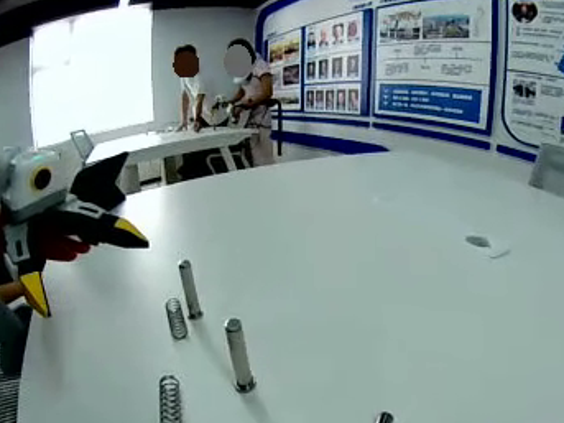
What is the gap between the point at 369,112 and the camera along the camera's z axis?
309.7cm

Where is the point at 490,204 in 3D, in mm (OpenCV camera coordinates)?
(429, -32, 632)

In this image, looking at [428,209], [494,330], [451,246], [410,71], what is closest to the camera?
[494,330]

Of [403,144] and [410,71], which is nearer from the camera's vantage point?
[410,71]

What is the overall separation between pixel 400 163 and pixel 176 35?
450.1 centimetres

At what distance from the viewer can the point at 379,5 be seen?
2673 millimetres

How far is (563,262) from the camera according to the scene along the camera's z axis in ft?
1.250

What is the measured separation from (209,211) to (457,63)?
229.5 cm

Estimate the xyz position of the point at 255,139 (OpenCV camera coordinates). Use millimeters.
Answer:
(-223, -595, 2799)

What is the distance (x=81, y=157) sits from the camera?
308.5 centimetres

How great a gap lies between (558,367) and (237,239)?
1.388 feet

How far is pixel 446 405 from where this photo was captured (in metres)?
0.190

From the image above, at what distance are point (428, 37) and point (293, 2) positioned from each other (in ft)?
7.328

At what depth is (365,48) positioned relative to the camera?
2.944 metres

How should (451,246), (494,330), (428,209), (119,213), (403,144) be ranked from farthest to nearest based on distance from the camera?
(403,144)
(119,213)
(428,209)
(451,246)
(494,330)

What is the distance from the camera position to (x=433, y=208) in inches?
23.69

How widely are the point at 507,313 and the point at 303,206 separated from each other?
0.403 m

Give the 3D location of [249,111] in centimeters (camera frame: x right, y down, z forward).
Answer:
(-28.3, -82.6, 276.0)

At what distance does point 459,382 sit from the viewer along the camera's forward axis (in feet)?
0.682

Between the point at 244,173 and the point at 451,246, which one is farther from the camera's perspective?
the point at 244,173

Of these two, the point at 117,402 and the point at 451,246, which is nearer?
the point at 117,402

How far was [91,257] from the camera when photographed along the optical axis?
0.486 m

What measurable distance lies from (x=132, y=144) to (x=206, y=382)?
9.362 feet
